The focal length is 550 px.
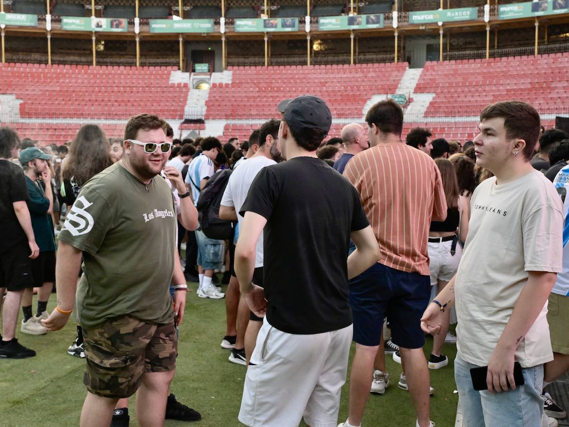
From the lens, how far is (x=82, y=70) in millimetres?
28297

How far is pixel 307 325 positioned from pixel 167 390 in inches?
39.0

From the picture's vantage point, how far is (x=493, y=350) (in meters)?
2.06

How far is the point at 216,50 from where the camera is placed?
32.1 meters

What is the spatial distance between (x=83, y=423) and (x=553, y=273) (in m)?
2.08

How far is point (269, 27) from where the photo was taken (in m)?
29.1

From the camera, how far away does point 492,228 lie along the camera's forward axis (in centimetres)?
210

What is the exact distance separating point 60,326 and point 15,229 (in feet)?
7.78

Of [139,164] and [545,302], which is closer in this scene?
[545,302]

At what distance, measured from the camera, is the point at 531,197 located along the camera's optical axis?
1.99 metres

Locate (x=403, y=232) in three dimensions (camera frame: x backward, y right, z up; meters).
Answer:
(-3.14, 0.67, -0.11)

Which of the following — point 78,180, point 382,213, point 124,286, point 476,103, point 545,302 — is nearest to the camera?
point 545,302

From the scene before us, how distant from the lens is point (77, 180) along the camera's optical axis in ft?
12.4

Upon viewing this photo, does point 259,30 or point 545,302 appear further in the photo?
point 259,30

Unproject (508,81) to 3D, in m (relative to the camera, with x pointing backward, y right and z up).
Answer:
(-23.82, 9.57, 5.62)

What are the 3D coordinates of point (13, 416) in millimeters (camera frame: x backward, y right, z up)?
(-3533, -1752, -1308)

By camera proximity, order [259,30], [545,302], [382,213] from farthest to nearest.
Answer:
[259,30]
[382,213]
[545,302]

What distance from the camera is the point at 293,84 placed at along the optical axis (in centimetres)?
2669

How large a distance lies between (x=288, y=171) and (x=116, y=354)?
1169mm

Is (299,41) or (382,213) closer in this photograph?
(382,213)

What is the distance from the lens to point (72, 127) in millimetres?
24070

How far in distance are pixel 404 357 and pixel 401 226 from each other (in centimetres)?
75

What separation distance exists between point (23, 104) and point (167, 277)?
2557 cm
